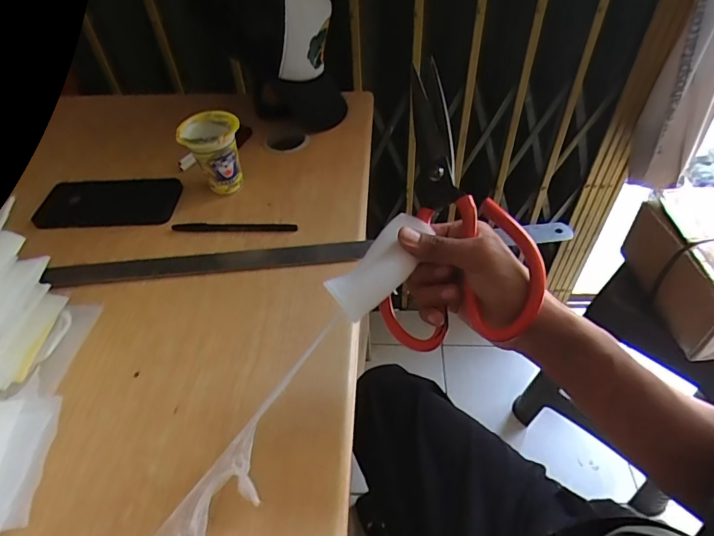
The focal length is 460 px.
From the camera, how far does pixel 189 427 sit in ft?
1.21

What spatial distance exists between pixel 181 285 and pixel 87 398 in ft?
0.44

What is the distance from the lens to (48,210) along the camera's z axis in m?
0.55

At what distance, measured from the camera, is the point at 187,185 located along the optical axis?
57.7 cm

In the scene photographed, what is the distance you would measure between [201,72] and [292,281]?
0.53 metres

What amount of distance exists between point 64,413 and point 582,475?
3.610 feet

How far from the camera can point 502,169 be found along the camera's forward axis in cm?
107.7

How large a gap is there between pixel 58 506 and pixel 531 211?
3.440ft

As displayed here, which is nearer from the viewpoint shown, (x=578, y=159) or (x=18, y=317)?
(x=18, y=317)

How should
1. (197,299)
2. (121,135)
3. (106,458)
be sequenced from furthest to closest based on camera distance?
(121,135), (197,299), (106,458)

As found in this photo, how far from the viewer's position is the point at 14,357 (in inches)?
14.68

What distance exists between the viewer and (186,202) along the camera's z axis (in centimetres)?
55.8

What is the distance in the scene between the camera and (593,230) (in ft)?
3.83

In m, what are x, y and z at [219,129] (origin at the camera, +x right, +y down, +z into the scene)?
(-0.154, -0.155, 0.510)

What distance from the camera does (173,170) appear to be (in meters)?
0.61

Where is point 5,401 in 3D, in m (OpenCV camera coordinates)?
(-0.272, 0.103, 0.352)

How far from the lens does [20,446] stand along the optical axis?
13.26 inches

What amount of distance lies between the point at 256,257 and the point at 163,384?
0.16m

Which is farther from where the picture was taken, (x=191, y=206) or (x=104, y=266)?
(x=191, y=206)

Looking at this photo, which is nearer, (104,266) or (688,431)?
(688,431)

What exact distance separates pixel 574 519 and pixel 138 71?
1.01m

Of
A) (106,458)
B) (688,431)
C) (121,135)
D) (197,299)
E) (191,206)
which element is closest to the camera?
(688,431)

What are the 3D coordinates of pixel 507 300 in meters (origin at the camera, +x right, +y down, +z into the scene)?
(0.102, 0.022, 0.307)
